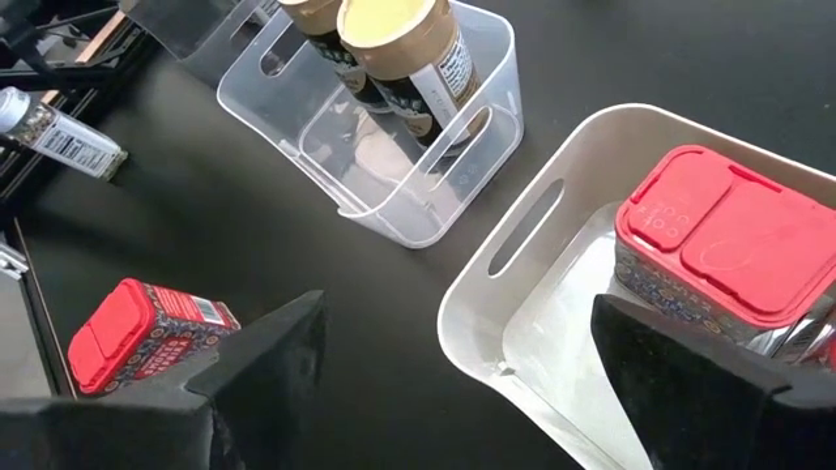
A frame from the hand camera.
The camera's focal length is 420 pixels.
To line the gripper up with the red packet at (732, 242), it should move 10 cm right and 0 cm up.
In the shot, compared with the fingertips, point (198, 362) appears lower.
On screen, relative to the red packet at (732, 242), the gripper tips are lower.
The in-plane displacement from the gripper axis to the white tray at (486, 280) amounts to 2 cm right and 3 cm down.
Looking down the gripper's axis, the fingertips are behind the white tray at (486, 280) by 9 cm.
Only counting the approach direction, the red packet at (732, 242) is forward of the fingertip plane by 4 cm.
